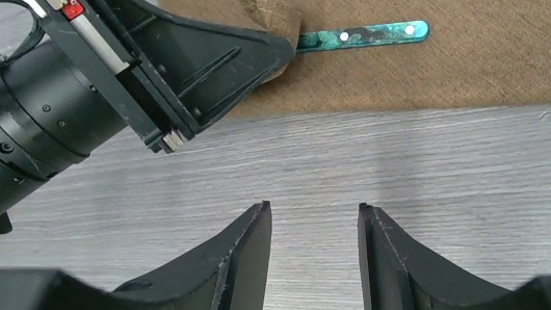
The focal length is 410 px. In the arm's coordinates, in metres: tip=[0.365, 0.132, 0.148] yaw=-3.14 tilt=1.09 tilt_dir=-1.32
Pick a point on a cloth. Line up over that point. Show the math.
Cloth: pixel (536, 7)
Going straight down, the gripper lands at: (400, 226)
Offset right in the picture: about 0.088 m
Offset up in the picture: about 0.130 m
Picture right, in the arm's axes = (cos(yaw), sin(yaw)) = (cos(-3.14), sin(-3.14)) = (-1.000, -0.002)
Picture up, in the arm's axes = (-sin(yaw), cos(yaw)) = (0.002, -1.000)
Move = offset right * picture right + offset up * picture up = 0.088 * (-1.000, -0.002) + 0.130 * (0.002, -1.000) = (-0.088, -0.130) m
Target = tip + move = (0.365, 0.132) + (-0.088, -0.130) = (0.277, 0.002) m
Length of the move = sqrt((-0.088)^2 + (-0.130)^2) = 0.157 m
Lined up before moving (within 0.02 m)? 0.157 >= 0.02, so no
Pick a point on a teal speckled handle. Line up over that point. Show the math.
Teal speckled handle: pixel (396, 33)
Going straight down, the gripper lands at: (400, 226)
Offset right in the picture: about 0.003 m
Offset up in the picture: about 0.127 m
Picture right, in the arm's axes = (cos(yaw), sin(yaw)) = (cos(-3.14), sin(-3.14)) = (-1.000, -0.002)
Picture up, in the arm's axes = (-sin(yaw), cos(yaw)) = (0.002, -1.000)
Move = offset right * picture right + offset up * picture up = 0.003 * (-1.000, -0.002) + 0.127 * (0.002, -1.000) = (-0.003, -0.127) m
Target = tip + move = (0.365, 0.132) + (-0.003, -0.127) = (0.362, 0.005) m
Length of the move = sqrt((-0.003)^2 + (-0.127)^2) = 0.127 m
Lined up before moving (within 0.02 m)? 0.127 >= 0.02, so no
